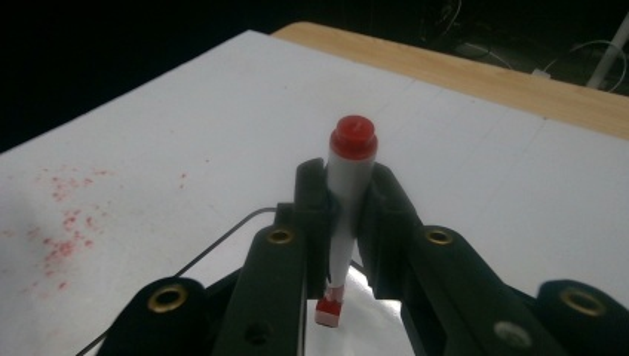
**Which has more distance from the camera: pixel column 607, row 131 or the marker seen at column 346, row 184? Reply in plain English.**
The more distant is pixel column 607, row 131.

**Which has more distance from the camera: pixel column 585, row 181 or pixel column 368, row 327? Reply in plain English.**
The more distant is pixel column 585, row 181.

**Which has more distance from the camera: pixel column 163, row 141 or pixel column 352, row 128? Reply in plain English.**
The more distant is pixel column 163, row 141.

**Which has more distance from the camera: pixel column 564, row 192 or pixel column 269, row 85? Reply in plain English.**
The more distant is pixel column 269, row 85.

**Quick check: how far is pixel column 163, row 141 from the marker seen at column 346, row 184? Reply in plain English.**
roughly 27.4 cm

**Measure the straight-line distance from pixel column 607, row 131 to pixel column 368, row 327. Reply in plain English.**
I'd say 27.1 cm.

